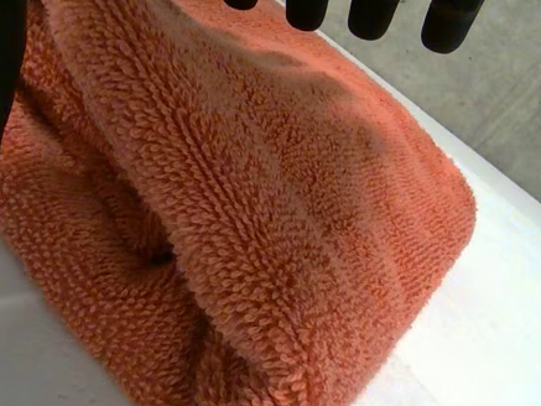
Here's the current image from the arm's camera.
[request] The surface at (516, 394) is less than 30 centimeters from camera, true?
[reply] Yes
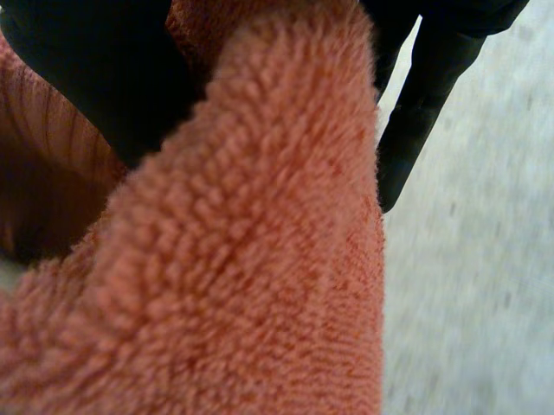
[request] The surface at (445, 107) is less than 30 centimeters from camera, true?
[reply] No
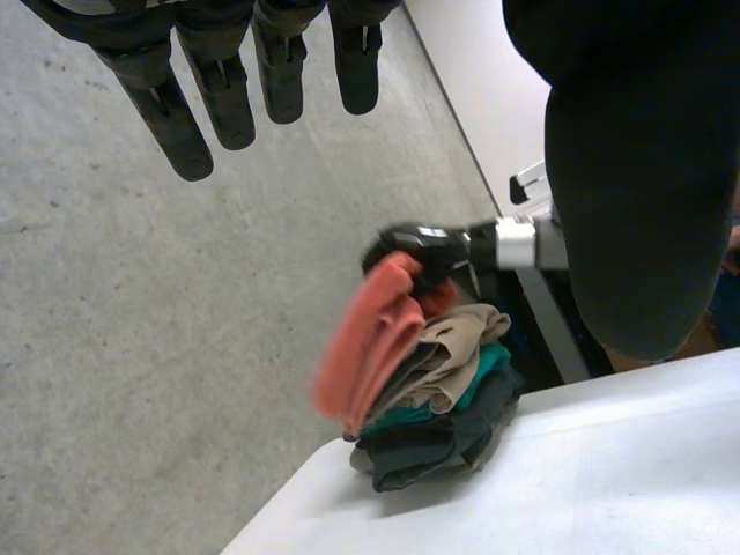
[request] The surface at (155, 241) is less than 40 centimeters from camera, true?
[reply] No
